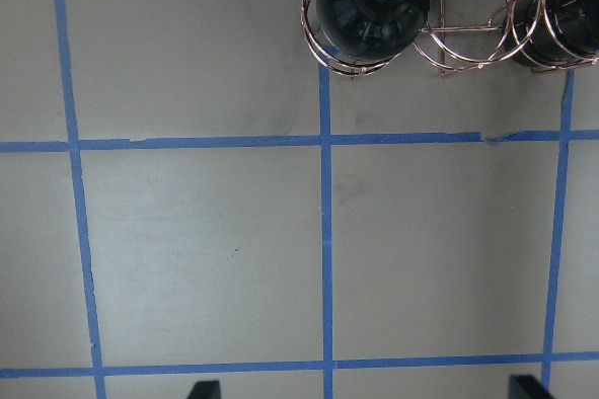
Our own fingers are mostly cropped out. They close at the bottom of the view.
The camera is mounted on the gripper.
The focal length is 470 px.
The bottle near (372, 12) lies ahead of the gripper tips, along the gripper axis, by 117 millimeters.
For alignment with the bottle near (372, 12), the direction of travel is right.
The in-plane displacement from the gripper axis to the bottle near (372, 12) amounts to 13 millimeters to the right and 162 millimeters up.
